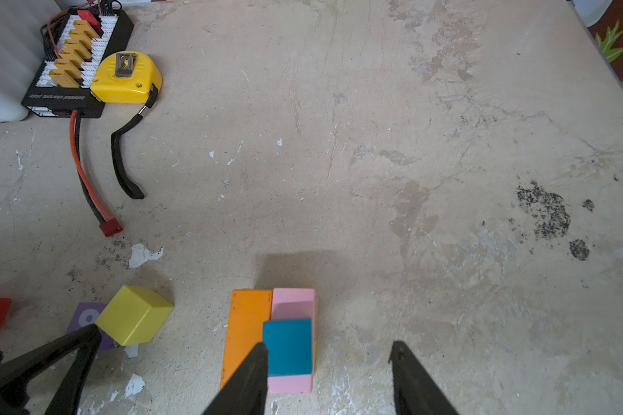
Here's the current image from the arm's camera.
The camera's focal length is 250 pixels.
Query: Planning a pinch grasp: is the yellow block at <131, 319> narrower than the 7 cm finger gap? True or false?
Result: true
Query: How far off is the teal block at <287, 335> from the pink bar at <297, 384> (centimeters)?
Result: 3.3 cm
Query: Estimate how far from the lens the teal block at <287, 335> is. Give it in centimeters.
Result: 15.1 cm
